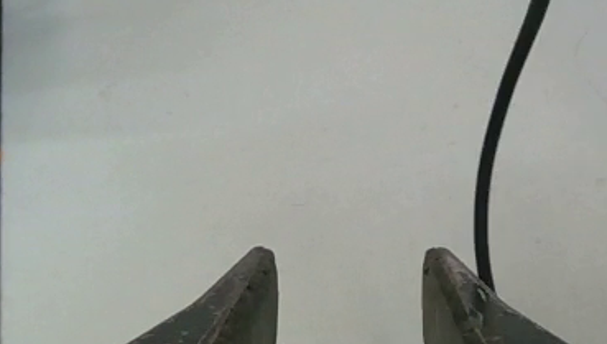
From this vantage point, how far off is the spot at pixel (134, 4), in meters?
0.395 meters.
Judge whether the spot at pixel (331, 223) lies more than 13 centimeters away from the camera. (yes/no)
Yes.
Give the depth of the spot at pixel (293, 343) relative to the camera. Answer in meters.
0.263 meters.
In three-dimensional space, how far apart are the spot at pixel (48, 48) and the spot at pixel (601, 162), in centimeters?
28.2 centimeters.
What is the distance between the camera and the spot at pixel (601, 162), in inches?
13.4 inches.
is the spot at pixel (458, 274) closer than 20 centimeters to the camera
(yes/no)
Yes.
